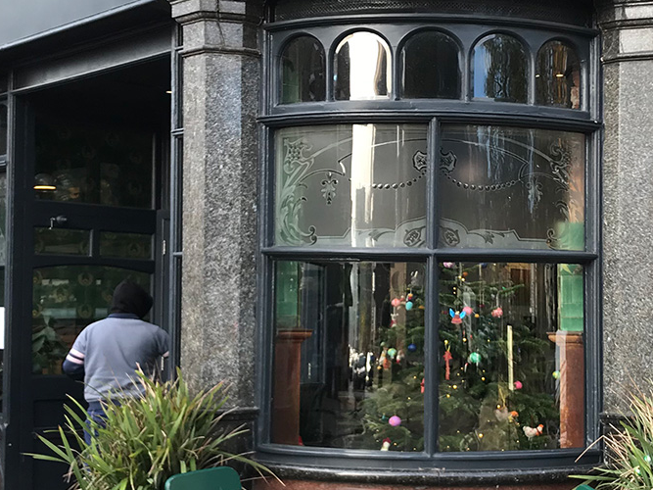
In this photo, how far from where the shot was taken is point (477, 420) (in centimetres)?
706

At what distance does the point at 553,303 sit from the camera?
716cm

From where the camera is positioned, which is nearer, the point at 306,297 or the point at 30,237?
the point at 306,297

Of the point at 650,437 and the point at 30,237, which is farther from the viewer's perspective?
the point at 30,237

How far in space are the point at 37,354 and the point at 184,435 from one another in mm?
3438

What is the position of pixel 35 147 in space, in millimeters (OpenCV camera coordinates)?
(-2258, -768, 9877)

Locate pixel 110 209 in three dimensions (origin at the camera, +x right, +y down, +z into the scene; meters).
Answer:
(-1.74, -0.30, 10.22)

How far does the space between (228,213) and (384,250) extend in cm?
94

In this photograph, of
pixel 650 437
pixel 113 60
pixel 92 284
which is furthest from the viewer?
pixel 92 284

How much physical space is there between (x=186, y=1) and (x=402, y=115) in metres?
1.45

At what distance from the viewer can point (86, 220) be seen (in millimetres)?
10053

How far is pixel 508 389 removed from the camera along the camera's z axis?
7.10m

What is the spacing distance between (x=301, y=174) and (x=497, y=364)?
5.24 feet

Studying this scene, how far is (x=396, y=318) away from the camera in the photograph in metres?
7.10

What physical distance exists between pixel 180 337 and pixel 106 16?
2.15 m

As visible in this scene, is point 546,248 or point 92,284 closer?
point 546,248

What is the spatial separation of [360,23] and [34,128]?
3.76 m

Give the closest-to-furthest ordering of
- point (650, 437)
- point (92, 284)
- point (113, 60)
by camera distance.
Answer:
point (650, 437) < point (113, 60) < point (92, 284)

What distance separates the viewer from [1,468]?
9688 millimetres

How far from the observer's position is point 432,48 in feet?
23.1

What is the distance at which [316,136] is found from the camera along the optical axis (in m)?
7.24

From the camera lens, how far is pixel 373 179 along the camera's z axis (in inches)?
279

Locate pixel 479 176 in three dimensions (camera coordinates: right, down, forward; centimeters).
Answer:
(88, -39, 704)
